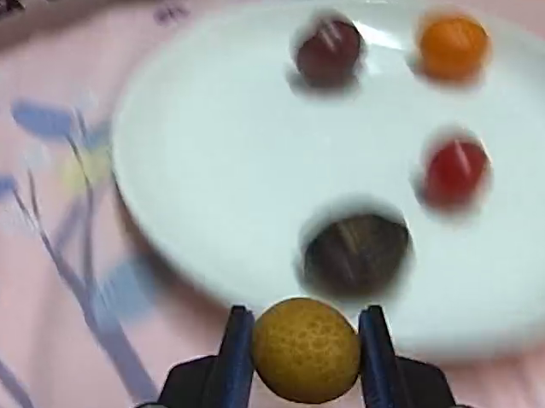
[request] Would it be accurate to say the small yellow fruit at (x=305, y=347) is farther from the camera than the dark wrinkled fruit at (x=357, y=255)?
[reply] No
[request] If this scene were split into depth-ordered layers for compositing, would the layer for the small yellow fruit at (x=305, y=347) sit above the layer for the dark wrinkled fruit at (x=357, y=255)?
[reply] Yes
